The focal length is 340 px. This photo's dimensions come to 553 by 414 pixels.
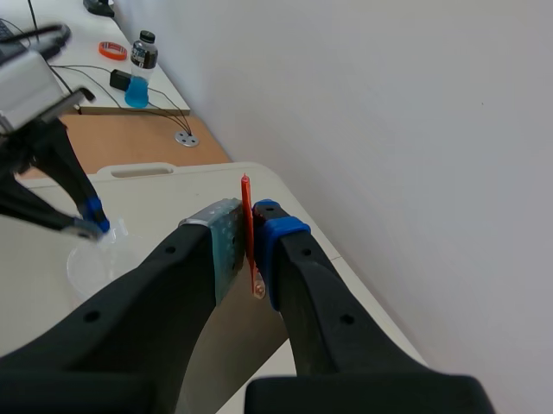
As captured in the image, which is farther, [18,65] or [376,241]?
[376,241]

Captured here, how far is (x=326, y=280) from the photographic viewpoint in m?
0.077

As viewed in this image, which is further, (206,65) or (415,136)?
(206,65)

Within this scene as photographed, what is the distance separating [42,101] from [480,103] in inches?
23.35

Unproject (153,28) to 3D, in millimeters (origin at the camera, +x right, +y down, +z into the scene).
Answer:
(-481, -666, 1256)

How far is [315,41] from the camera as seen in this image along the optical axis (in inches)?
29.58

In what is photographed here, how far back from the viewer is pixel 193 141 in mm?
1053

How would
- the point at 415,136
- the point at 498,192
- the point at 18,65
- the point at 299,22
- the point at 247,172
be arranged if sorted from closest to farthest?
the point at 18,65
the point at 498,192
the point at 415,136
the point at 247,172
the point at 299,22

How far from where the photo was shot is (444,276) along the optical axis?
643mm

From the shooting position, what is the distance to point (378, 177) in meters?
0.705

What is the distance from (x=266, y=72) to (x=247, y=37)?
12.2 centimetres

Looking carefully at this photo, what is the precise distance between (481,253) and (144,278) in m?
0.644

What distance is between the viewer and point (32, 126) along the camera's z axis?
0.219 meters

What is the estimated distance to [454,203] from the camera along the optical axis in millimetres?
606

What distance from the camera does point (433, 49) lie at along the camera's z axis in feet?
1.904

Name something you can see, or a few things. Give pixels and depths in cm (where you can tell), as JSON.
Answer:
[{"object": "bottle", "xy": [140, 70], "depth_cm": 97.8}, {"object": "orange handle", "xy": [246, 197]}, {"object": "orange ring", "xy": [111, 48]}]

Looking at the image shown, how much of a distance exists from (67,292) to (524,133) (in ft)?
2.198

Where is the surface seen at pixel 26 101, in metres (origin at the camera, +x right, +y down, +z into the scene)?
(-0.133, -0.054, 0.174)
